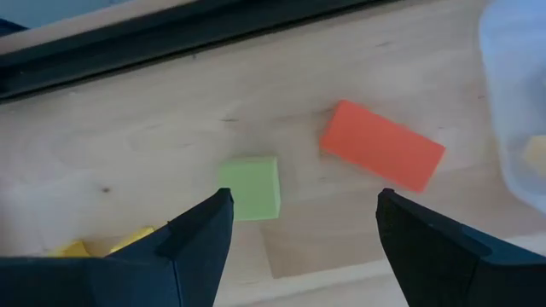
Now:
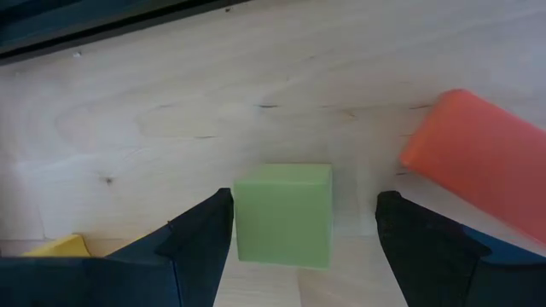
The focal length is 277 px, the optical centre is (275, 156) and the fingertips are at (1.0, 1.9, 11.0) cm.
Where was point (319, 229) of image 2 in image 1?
[271, 193]
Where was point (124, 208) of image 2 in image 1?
[119, 211]
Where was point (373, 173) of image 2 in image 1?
[303, 157]
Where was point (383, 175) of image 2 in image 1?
[310, 158]
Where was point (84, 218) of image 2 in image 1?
[84, 225]
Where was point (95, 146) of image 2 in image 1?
[91, 164]
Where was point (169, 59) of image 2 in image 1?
[152, 93]
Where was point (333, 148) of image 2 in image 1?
[276, 144]
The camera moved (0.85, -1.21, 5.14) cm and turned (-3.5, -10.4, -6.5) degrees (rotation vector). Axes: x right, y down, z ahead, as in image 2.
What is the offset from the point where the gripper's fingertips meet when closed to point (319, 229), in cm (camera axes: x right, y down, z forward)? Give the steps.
In image 1: (271, 193)
Lens distortion: small
With the camera's turn undone = (271, 193) rotated by (3.5, 10.4, 6.5) degrees = (318, 178)
Disparity in y = 178 - 229 = -51 px
Pixels from centre = 178 - 156 = 22 px
Depth = (focal length × move down - pixels from centre × move ahead) / disparity = (277 × (-1.21) - 22 × 5.14) / (-51) = (-335.17 - 113.08) / (-51) = -448.25 / (-51) = 8.8 cm
Right of the camera = (x - centre x) × depth / focal length = (319 - 275) × 8.8 / 277 = 1.4 cm
Down from the camera = (y - centre y) × depth / focal length = (229 - 156) × 8.8 / 277 = 2.3 cm
From the fingertips = (right, down, depth) - fingertips = (1.4, 2.3, 8.8) - (1.0, 1.9, 11.0) = (0.4, 0.4, -2.2) cm
Is that point where the fingertips would close? yes
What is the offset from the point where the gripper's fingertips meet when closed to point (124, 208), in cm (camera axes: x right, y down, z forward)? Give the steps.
In image 1: (119, 211)
Lens distortion: small
With the camera's turn undone = (119, 211) rotated by (3.5, 10.4, 6.5) degrees = (177, 176)
Disparity in x = 177 - 124 = 53 px
Pixels from centre = 177 - 275 = -98 px
Depth = (focal length × move right - pixels from centre × move ahead) / disparity = (277 × 0.85 - (-98) × 5.14) / 53 = (235.45 - (-503.72)) / 53 = 739.17 / 53 = 13.9 cm
Right of the camera ≈ -7.7 cm
Down from the camera ≈ 2.7 cm
From the fingertips = (right, down, depth) - fingertips = (-7.7, 2.7, 13.9) - (1.0, 1.9, 11.0) = (-8.7, 0.8, 2.9) cm
Is that point where the fingertips would close? no
